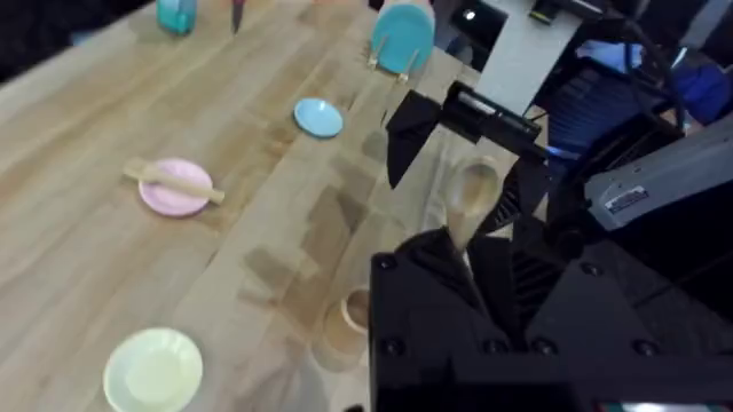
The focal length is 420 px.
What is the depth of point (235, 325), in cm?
43.7
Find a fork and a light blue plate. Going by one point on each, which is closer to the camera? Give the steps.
Fork: pixel (172, 182), depth ≈ 48.8 cm
Light blue plate: pixel (317, 117), depth ≈ 66.8 cm
Depths: 48.8 < 66.8
Closer to the camera: fork
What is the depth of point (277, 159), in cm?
59.1
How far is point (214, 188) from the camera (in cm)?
52.3
